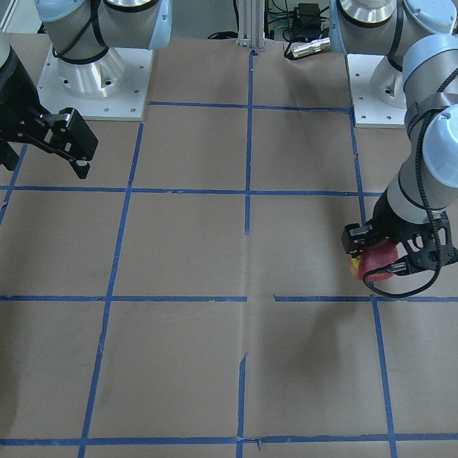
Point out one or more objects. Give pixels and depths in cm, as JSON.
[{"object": "aluminium frame post", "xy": [251, 2], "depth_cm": 108.9}]
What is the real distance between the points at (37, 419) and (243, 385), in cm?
33.1
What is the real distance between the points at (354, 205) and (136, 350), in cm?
51.1
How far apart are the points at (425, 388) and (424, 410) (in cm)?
3.7
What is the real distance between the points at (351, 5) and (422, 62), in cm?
43.8
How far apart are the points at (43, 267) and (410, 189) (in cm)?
69.4
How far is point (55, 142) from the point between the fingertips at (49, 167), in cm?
7.7
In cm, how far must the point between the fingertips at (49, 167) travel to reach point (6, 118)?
13.0
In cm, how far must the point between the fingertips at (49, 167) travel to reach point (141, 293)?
33.7
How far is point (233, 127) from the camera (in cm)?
105.1
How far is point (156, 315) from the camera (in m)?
0.83
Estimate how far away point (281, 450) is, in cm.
72.6
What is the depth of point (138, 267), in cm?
87.3
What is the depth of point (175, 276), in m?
0.87
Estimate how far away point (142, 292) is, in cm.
84.9
